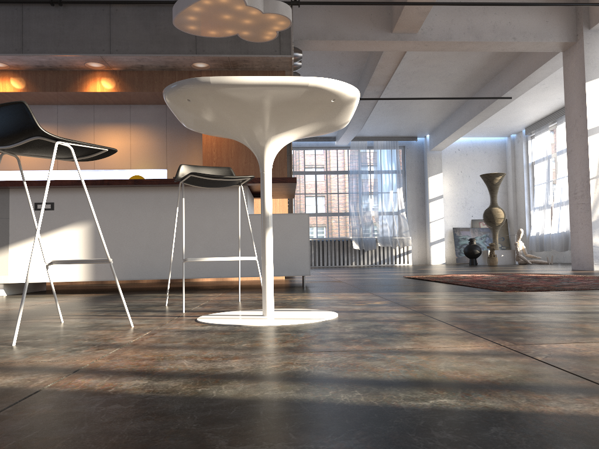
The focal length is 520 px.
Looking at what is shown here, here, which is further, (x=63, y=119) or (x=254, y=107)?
(x=63, y=119)

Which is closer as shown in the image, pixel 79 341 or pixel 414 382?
pixel 414 382

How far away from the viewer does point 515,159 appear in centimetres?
1615

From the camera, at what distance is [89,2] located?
237 inches

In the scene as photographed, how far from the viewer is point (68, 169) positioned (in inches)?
277

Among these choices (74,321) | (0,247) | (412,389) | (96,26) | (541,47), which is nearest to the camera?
(412,389)

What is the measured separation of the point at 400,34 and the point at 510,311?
19.9ft

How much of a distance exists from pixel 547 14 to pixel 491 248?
231 inches

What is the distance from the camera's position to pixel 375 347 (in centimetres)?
146

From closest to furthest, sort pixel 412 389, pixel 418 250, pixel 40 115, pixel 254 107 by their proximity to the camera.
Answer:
pixel 412 389, pixel 254 107, pixel 40 115, pixel 418 250

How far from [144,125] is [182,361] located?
645 centimetres

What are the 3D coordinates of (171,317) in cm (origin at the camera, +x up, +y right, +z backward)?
(-38, -69, -237)

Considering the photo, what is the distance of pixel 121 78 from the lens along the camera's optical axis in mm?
6608

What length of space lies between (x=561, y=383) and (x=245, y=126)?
161 centimetres

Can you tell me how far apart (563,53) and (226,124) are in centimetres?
750

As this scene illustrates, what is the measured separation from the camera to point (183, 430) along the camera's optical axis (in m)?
0.78

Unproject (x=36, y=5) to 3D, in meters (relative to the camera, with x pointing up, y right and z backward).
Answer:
(2.71, -3.35, -6.09)

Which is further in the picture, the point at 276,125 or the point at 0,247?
the point at 0,247

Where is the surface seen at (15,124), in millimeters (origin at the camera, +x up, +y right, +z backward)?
(393, -1079, -1825)

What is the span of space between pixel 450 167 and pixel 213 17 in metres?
12.4

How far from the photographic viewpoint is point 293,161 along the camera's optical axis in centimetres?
1604

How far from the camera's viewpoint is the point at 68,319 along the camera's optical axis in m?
2.40

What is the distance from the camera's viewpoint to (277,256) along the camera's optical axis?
454 cm
